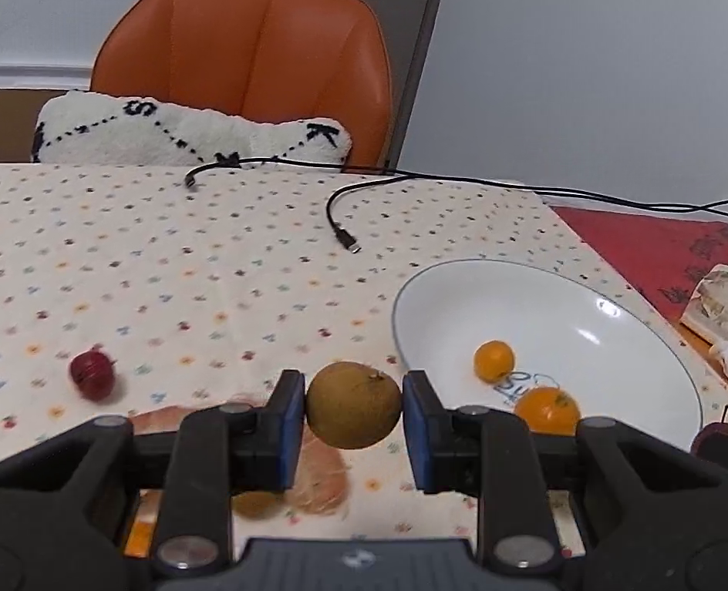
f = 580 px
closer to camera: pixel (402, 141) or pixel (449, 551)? pixel (449, 551)
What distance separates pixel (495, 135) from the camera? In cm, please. roughly 144.9 cm
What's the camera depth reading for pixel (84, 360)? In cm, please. roughly 25.8 cm
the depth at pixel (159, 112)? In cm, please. roughly 74.9 cm
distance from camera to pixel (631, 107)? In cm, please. roughly 103.4 cm
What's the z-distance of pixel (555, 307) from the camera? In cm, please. roughly 39.9 cm
